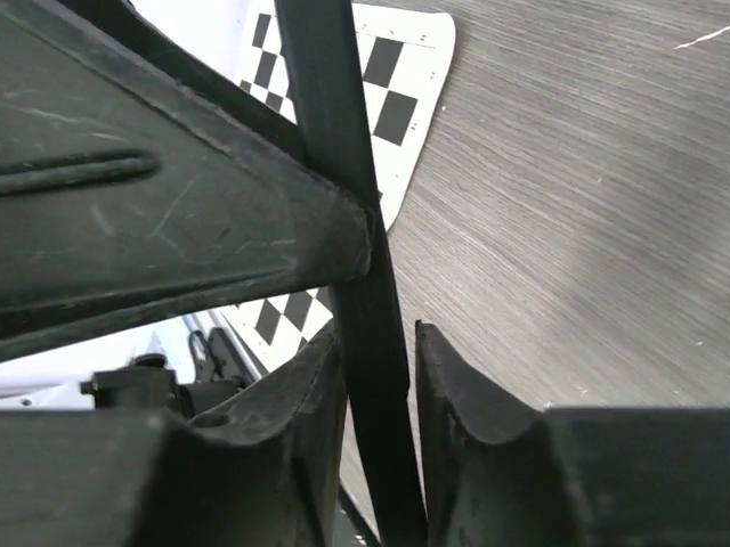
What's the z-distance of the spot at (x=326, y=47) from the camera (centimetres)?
7.9 centimetres or so.
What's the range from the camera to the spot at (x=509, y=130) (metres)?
Roughly 0.306 metres.
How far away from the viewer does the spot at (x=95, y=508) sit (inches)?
The spot at (x=95, y=508) sits about 1.2 inches away.
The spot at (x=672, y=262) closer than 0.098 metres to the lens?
Nope
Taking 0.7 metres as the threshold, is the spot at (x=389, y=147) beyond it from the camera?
Nope
